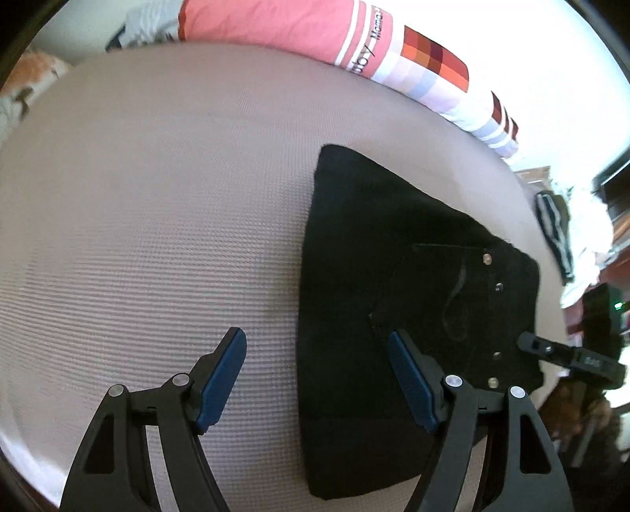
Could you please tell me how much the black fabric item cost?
I'm sorry, but I can't tell from the photo how much the black fabric item cost.
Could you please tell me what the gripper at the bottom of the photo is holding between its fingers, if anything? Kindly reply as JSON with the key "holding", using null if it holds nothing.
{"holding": null}
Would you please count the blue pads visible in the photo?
There are two blue pads visible.
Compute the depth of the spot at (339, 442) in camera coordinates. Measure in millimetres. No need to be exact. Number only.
104
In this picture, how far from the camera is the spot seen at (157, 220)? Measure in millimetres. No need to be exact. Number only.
137
